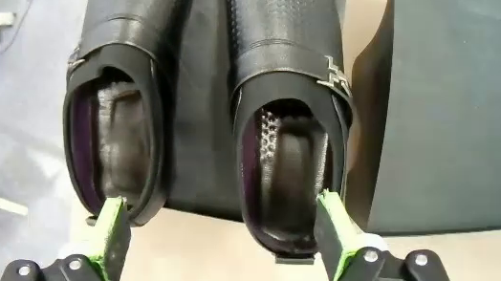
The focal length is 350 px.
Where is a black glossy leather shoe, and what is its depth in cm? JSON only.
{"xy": [305, 100], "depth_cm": 19.0}
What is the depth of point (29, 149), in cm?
128.2
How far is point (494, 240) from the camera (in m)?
0.311
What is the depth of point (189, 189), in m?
0.296
